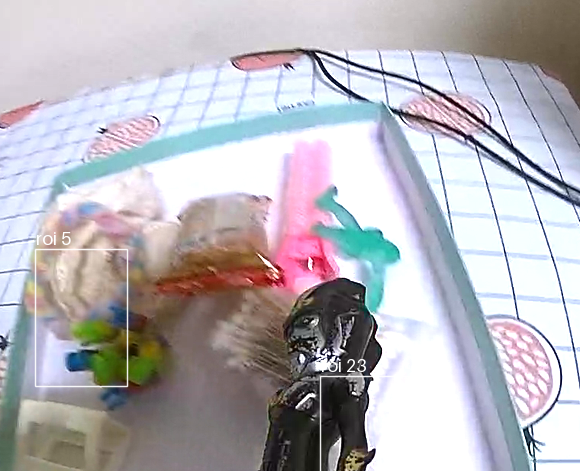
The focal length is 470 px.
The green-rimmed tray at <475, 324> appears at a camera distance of 195 millimeters.
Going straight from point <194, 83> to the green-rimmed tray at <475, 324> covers 340 millimeters.
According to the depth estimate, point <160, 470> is 187 millimeters from the camera.
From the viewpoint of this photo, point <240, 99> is 390 millimeters away.
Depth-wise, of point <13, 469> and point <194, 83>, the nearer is point <13, 469>.
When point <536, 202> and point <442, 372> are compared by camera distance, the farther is point <536, 202>.
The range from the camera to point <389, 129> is 302 millimeters.
